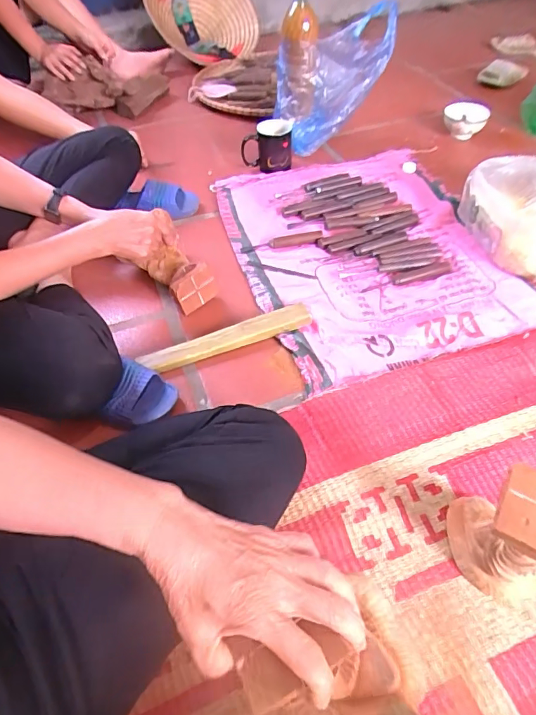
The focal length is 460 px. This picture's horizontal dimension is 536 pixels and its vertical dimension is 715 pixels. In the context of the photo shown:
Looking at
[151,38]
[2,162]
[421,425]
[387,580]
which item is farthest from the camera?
[151,38]

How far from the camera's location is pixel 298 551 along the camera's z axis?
13.50 inches

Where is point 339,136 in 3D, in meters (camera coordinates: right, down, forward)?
(0.165, -0.510, 1.048)

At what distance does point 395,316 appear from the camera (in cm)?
74.7

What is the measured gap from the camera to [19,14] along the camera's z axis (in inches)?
41.00

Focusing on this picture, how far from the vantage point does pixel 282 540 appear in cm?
34.6

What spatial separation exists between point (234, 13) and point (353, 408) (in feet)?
4.154

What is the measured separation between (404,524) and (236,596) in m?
0.300

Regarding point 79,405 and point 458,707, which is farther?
point 79,405

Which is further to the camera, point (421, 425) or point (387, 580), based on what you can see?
point (421, 425)

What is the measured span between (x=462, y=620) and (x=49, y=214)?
0.817 m

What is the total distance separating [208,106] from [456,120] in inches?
24.83

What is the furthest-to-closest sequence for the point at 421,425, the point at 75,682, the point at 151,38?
the point at 151,38, the point at 421,425, the point at 75,682

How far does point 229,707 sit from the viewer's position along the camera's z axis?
0.442m

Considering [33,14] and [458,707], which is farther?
[33,14]

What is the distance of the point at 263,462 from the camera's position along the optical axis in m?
0.479

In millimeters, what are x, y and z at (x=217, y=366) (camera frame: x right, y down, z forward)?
(-78, 13, 711)

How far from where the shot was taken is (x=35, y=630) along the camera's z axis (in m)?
0.363

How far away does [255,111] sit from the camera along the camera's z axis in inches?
46.90

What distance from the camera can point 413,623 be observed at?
0.481 metres

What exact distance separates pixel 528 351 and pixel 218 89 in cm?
106.2

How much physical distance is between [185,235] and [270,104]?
58.6cm

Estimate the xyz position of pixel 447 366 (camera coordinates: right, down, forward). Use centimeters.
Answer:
(26.2, 1.3, 66.7)
